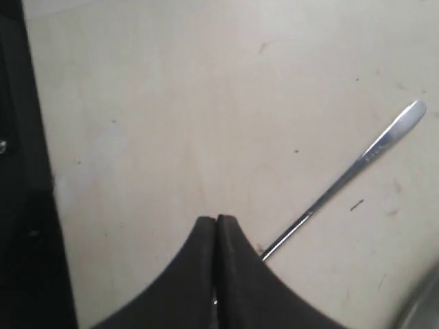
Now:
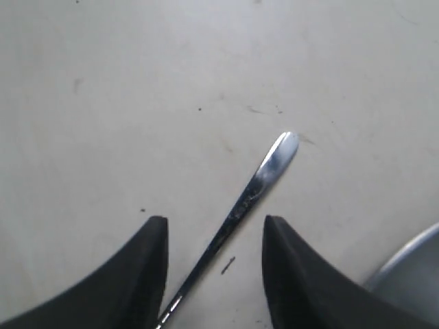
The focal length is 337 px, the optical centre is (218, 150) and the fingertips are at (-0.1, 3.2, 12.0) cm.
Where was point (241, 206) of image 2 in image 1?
[371, 152]
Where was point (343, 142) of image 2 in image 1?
out of view
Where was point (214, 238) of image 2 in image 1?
[345, 172]
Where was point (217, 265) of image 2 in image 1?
[345, 196]
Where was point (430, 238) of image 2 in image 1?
out of view
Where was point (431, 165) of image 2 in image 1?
out of view
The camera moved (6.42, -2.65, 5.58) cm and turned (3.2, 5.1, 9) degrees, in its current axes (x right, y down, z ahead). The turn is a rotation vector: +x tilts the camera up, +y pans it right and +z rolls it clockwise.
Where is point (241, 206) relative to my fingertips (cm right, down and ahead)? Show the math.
Same point in image 1: (371, 152)
Lens distortion: small
With the camera's turn undone = (371, 152) rotated by (-3.2, -5.1, -9) degrees = (336, 150)
Disparity in x = 336 - 241 = 95 px
Pixels from centre = 336 - 218 = 118 px
Depth = (focal length * move right - pixels from centre * move ahead) / disparity = (337 * 6.42 - 118 * 5.58) / 95 = (2163.54 - 658.44) / 95 = 1505.1 / 95 = 15.8 cm
Right of the camera = (x - centre x) * depth / focal length = (241 - 218) * 15.8 / 337 = 1.1 cm
Down from the camera = (y - centre y) * depth / focal length = (206 - 150) * 15.8 / 337 = 2.6 cm
Offset = (right, down, depth) - fingertips = (1.1, 2.6, 15.8) - (-0.1, 3.2, 12.0) = (1.2, -0.6, 3.8) cm
Between the fingers? no
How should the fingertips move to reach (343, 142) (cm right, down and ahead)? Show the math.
Same point in image 1: out of view, so can't triangulate
Depth: about 16.3 cm
Right of the camera = (x - centre x) * depth / focal length = (343 - 218) * 16.3 / 337 = 6.0 cm
Down from the camera = (y - centre y) * depth / focal length = (142 - 150) * 16.3 / 337 = -0.4 cm
Offset = (right, down, depth) - fingertips = (6.0, -0.4, 16.3) - (-0.1, 3.2, 12.0) = (6.1, -3.6, 4.3) cm
Between the fingers? no
